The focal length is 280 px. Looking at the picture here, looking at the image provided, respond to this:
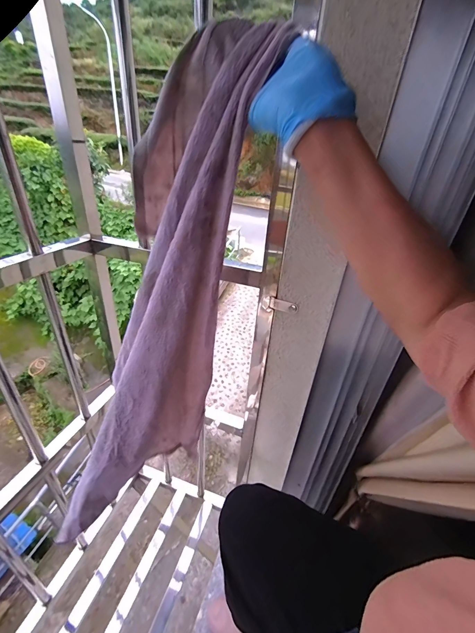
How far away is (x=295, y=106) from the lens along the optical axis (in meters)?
0.23

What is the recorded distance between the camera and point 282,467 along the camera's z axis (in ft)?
2.13

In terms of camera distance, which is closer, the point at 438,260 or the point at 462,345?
the point at 462,345

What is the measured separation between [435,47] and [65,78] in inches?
19.63

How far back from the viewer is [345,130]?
0.758 ft

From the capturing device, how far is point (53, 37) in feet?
1.31

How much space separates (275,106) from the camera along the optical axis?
0.785ft

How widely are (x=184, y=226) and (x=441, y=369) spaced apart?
0.28 m

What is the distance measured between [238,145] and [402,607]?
40.8cm

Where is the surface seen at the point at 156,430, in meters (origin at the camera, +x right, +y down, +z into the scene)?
(-0.112, 0.158, 0.383)

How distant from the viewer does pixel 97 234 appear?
0.55 metres

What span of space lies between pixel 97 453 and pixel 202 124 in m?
0.41

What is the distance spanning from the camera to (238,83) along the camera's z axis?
0.861 ft

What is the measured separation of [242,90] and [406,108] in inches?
7.15

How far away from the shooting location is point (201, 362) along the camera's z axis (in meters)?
0.38

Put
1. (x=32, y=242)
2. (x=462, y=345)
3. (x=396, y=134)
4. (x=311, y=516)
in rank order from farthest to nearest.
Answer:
1. (x=32, y=242)
2. (x=311, y=516)
3. (x=396, y=134)
4. (x=462, y=345)

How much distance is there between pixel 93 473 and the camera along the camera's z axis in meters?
0.36

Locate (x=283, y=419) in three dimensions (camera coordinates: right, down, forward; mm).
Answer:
(97, 217, 579)

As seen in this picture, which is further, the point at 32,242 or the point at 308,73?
the point at 32,242

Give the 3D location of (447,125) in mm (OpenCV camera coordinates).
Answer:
(223, -203, 294)

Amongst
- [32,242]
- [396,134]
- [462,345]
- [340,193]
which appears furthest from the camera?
[32,242]

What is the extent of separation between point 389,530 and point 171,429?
1.928 ft

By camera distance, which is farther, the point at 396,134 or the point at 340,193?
the point at 396,134
